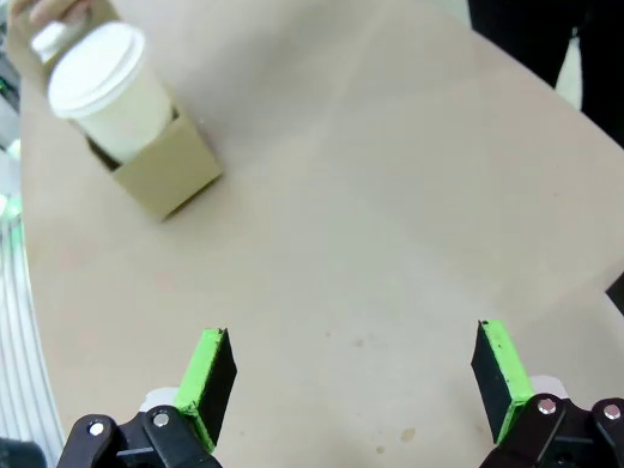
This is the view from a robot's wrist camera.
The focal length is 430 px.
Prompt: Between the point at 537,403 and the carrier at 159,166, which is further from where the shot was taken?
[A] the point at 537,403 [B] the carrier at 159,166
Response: B

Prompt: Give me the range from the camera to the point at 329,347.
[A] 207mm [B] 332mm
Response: B

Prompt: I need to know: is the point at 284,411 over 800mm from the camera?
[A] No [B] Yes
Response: A

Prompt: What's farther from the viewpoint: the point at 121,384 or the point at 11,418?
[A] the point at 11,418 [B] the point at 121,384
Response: A

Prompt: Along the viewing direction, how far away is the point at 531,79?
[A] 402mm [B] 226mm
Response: A

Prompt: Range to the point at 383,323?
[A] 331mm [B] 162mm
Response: A

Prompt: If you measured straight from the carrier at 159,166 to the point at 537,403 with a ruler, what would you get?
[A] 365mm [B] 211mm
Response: A

